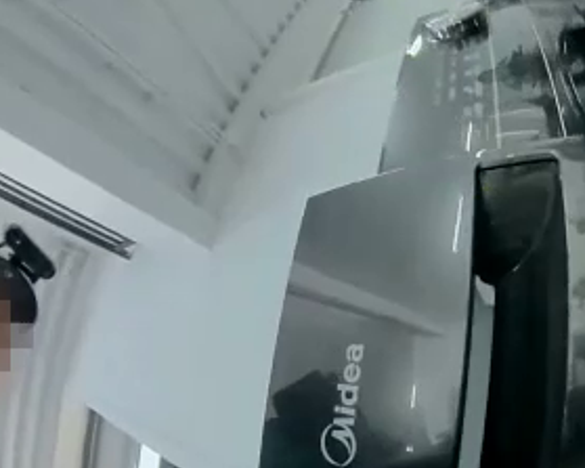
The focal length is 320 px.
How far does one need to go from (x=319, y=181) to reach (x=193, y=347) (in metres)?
1.033

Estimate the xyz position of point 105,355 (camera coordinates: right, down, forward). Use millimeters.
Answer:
(-1513, 843, 2333)

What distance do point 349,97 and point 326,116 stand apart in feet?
0.563

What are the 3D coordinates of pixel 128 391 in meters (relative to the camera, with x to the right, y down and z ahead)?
(-1.106, 0.920, 1.862)

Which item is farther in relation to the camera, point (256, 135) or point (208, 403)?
point (256, 135)

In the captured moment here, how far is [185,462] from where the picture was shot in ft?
4.139

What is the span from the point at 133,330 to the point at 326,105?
6.269 feet

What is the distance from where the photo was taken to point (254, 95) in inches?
99.69

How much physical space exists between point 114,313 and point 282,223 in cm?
181.4

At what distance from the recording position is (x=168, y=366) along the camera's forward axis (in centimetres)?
166.9

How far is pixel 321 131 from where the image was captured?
1.835m

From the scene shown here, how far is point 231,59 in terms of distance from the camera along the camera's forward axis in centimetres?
253.9

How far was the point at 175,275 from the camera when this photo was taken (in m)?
2.058

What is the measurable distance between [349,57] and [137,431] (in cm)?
304.5

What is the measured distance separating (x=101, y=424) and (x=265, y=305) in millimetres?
2675

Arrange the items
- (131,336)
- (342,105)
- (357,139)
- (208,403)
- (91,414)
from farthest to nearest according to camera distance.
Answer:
(91,414) → (131,336) → (342,105) → (357,139) → (208,403)

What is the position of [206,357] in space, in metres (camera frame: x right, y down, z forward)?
(-0.436, 0.569, 1.481)

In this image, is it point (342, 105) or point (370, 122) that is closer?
point (370, 122)

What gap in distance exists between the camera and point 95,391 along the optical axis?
225.2 centimetres

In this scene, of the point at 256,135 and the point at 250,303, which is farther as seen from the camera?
the point at 256,135

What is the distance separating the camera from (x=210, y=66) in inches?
93.88

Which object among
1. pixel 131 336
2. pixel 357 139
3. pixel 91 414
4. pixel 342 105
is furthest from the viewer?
pixel 91 414

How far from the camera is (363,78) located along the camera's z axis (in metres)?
1.911
